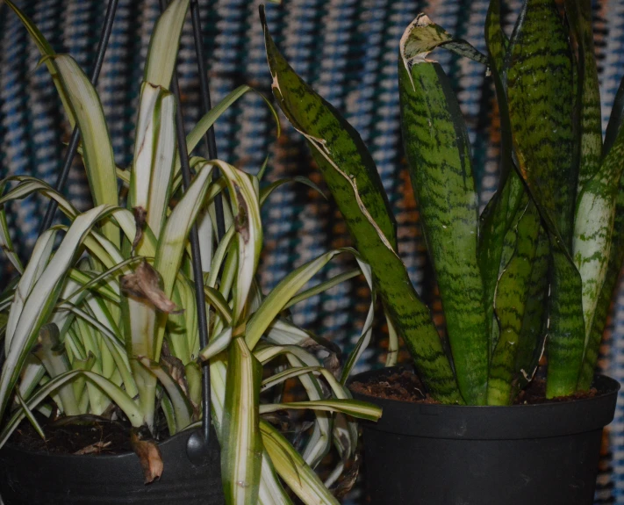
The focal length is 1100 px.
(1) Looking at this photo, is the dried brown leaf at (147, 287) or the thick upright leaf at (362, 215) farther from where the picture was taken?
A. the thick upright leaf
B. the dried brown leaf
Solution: A.
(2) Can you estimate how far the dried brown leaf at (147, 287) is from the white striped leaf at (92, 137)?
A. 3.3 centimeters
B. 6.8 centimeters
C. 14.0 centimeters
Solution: C.
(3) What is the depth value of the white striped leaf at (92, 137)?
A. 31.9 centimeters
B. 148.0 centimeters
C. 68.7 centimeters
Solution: C.
